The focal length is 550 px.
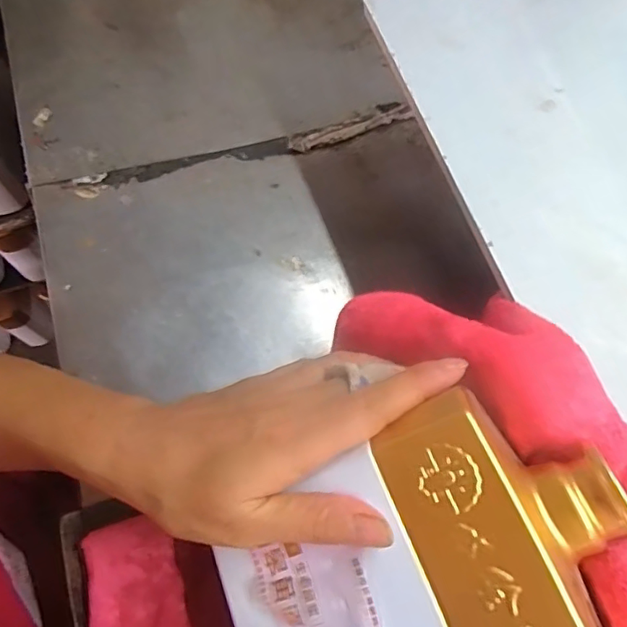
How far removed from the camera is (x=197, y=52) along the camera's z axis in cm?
48.2

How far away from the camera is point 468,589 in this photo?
0.692 ft

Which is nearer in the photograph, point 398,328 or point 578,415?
point 578,415

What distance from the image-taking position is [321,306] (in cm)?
40.3

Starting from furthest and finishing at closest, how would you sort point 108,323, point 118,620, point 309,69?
point 309,69, point 108,323, point 118,620

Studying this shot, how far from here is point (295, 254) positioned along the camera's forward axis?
16.22 inches

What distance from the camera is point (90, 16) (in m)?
0.478

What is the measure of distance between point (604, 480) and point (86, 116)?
0.437 m

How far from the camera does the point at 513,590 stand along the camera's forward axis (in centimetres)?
20.6

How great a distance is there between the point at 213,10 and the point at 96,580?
0.479 meters

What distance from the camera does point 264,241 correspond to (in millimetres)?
414

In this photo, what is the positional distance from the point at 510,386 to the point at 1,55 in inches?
22.25

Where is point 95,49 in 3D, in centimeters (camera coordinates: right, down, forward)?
(-19.7, -24.0, 46.7)

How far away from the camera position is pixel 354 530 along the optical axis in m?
0.220

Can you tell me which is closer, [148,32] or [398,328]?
[398,328]

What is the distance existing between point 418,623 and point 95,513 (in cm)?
17.8

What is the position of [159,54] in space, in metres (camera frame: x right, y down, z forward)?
(-0.140, -0.235, 0.474)

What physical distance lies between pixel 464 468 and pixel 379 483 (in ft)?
0.115

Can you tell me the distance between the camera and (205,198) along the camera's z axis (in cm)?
42.5

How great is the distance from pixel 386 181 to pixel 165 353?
0.748 feet

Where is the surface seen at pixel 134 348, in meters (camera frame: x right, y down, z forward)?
(-0.126, 0.024, 0.372)

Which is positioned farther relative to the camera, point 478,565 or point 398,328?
point 398,328

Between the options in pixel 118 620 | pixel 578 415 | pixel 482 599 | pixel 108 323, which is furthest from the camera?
pixel 108 323
